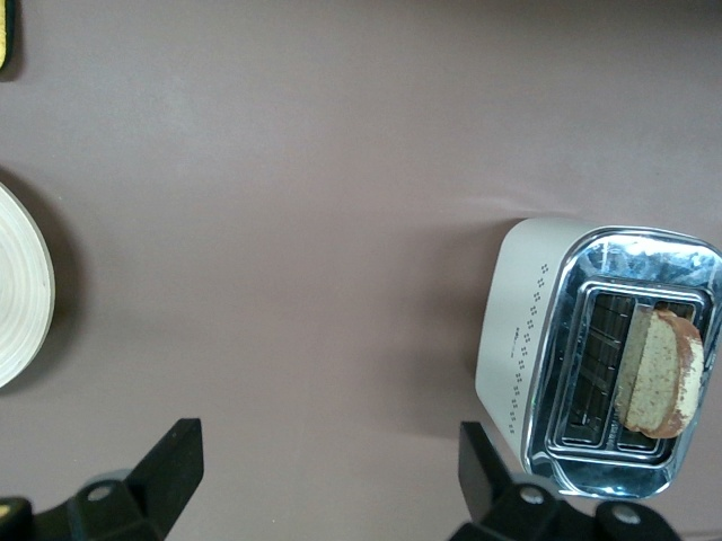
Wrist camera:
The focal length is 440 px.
> I need to know which of pixel (600, 414) and pixel (346, 132) is farther from the camera.
pixel (346, 132)
> From the camera's point of view, is pixel (325, 223) or the toaster at (530, 338) farther away?
pixel (325, 223)
> Please estimate how far pixel (346, 132) lies from the toaster at (530, 338). Give it in meters.
0.303
> Next, the distance between pixel (366, 72) and pixel (600, 414). Give it in meters.
0.428
> distance camera pixel (470, 272)
Give it in meters.
0.541
> So how far is pixel (325, 223) from pixel (285, 185), in meters?
0.064
